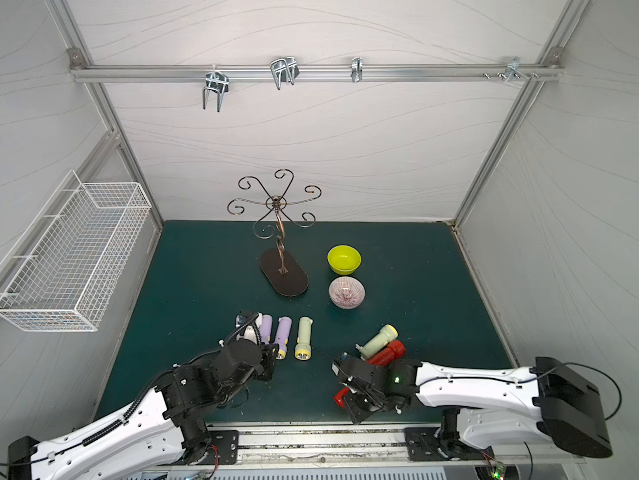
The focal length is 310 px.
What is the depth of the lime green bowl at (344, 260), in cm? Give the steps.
Edges: (328, 260), (360, 260)
Actual size ≈ 11.5 cm
Size in the image = 360 - 328 = 32 px
Distance = focal length * actual size / size in the image = 310 * 11.5 / 32 = 111.4 cm
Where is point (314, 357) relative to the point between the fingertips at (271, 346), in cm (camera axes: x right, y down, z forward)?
11.0, 6.7, 12.4
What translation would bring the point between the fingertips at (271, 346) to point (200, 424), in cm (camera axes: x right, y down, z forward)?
-14.5, 14.1, -8.4
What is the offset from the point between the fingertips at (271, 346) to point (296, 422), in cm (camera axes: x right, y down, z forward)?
6.0, 21.0, 5.0
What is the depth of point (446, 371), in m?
0.55
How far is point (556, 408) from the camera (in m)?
0.42
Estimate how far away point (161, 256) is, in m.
1.15
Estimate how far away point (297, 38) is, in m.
0.79
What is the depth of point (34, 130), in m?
0.69
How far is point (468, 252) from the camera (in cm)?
120.7
